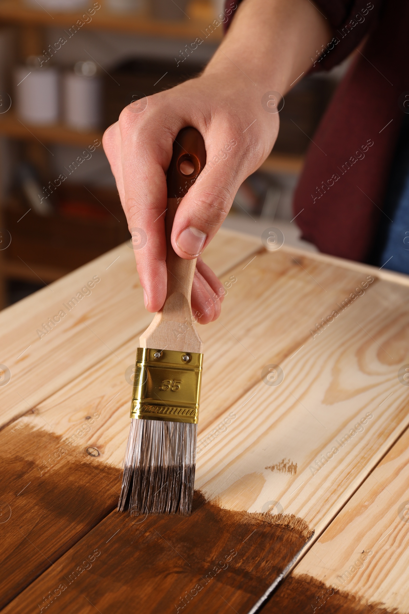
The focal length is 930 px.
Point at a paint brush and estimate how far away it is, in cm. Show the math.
Pixel: (167, 373)
Edges: (154, 511), (188, 128)
Apparent size = √((188 − 154)² + (511 − 128)²) = 385 px
Physical size ≈ 19.4 cm
Depth = focal length × physical size ÷ apparent size = 930 × 19.4 ÷ 385 = 46.9 cm
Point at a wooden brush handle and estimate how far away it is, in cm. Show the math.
Pixel: (178, 267)
Edges: (170, 349), (187, 128)
Apparent size = √((187 − 170)² + (349 − 128)²) = 222 px
Physical size ≈ 11.5 cm
Depth = focal length × physical size ÷ apparent size = 930 × 11.5 ÷ 222 = 48.2 cm
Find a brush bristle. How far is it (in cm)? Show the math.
Pixel: (159, 468)
Edges: (151, 513), (167, 422)
Apparent size = √((167 − 151)² + (513 − 422)²) = 92 px
Physical size ≈ 4.6 cm
Depth = focal length × physical size ÷ apparent size = 930 × 4.6 ÷ 92 = 46.5 cm
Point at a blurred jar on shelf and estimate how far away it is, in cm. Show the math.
Pixel: (82, 97)
Edges: (81, 131), (83, 62)
Apparent size = √((83 − 81)² + (131 − 62)²) = 69 px
Physical size ≈ 9.2 cm
Depth = focal length × physical size ÷ apparent size = 930 × 9.2 ÷ 69 = 124.0 cm
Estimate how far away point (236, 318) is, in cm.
60.8
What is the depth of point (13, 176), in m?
1.406
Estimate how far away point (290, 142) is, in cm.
116.2
